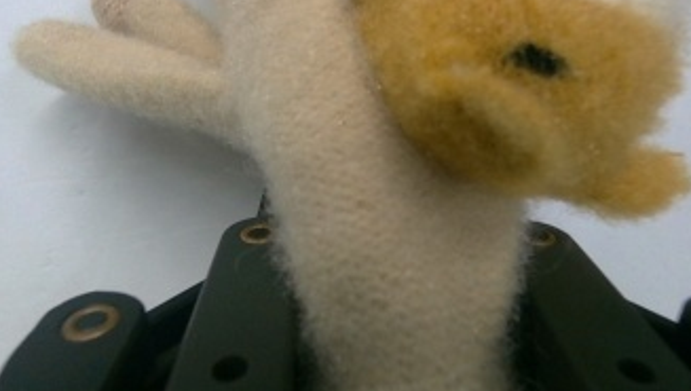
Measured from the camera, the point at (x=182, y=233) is 11.1 centimeters away.
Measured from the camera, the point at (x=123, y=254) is 10.9 centimeters away.
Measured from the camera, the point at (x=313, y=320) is 6.4 centimeters away.
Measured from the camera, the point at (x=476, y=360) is 6.3 centimeters away.
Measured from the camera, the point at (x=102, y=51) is 9.3 centimeters away.
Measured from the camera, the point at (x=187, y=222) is 11.2 centimeters away.
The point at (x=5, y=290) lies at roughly 10.5 centimeters from the camera.
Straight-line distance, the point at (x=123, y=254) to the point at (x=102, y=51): 4.7 centimeters.
